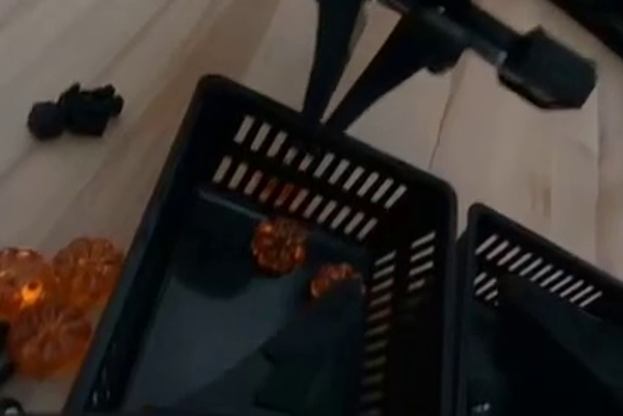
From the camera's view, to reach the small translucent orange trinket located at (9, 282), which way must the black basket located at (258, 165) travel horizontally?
left
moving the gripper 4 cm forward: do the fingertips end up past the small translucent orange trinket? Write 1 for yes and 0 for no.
0
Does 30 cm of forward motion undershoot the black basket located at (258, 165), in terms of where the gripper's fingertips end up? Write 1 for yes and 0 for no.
0
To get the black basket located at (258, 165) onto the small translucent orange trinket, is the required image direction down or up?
down
